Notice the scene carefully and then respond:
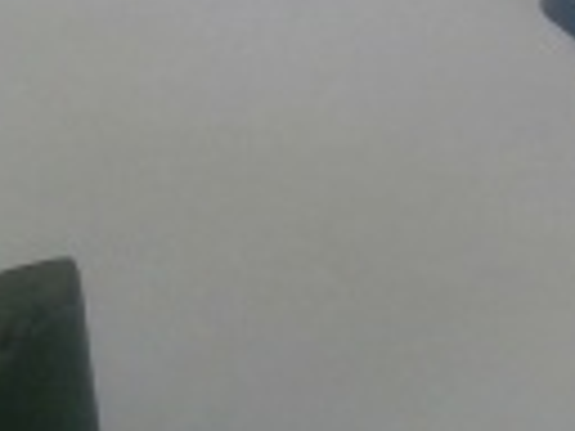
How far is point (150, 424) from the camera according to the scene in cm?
18.6

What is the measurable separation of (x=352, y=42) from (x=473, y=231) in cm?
8.6

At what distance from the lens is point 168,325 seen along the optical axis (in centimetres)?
20.4

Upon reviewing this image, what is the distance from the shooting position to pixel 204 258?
0.219 metres

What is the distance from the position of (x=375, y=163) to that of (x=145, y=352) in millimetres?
75

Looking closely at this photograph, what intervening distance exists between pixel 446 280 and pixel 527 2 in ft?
0.408

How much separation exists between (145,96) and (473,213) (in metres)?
0.095

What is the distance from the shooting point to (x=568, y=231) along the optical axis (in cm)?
21.7

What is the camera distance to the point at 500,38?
0.281 metres

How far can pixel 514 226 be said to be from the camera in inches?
8.64

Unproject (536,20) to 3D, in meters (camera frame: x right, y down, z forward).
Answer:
(0.075, -0.059, 0.287)

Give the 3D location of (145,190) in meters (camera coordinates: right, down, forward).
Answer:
(-0.032, -0.006, 0.237)

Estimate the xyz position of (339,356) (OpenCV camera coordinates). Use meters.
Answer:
(0.011, 0.028, 0.194)

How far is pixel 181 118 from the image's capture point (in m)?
0.257

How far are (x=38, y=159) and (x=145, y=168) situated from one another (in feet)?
0.086

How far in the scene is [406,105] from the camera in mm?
257

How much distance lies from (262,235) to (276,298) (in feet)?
0.065

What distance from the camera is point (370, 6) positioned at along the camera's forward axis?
0.297m
